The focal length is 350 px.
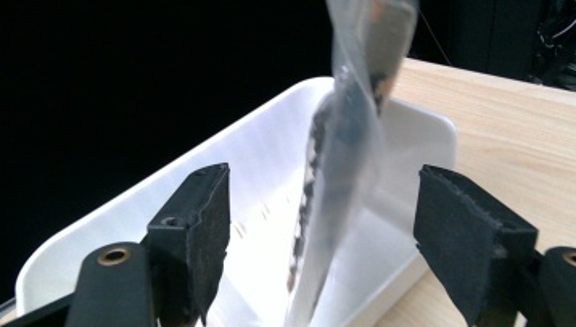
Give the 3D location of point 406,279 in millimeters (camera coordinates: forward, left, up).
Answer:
(204, -69, -68)

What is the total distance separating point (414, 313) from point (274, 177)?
0.157 meters

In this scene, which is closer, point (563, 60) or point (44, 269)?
point (44, 269)

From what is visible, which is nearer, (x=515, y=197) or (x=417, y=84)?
(x=515, y=197)

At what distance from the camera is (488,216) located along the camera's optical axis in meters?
0.071

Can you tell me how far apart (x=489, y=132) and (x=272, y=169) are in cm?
20.7

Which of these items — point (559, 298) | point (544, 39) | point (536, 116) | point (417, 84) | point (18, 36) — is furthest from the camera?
point (544, 39)

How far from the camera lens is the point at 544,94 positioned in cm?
34.8

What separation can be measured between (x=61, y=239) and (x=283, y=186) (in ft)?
0.572

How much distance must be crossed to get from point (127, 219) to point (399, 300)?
0.194 meters

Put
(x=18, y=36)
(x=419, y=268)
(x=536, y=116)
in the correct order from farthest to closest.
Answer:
(x=18, y=36)
(x=536, y=116)
(x=419, y=268)

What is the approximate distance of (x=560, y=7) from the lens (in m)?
1.224

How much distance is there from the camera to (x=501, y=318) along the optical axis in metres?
0.071

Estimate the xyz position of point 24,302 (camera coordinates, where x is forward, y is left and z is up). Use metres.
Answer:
(0.202, 0.152, -0.080)

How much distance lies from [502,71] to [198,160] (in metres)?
1.204

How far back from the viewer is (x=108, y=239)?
24.8 cm

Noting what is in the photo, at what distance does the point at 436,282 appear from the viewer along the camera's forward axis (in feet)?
0.736

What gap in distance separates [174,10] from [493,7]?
3.031 ft

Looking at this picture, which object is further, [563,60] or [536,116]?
[563,60]

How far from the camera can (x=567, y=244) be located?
23.1 cm

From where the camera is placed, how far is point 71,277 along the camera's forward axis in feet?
0.763

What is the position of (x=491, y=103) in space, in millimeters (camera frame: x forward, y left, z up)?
(356, -209, 61)

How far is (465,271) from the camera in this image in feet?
0.250
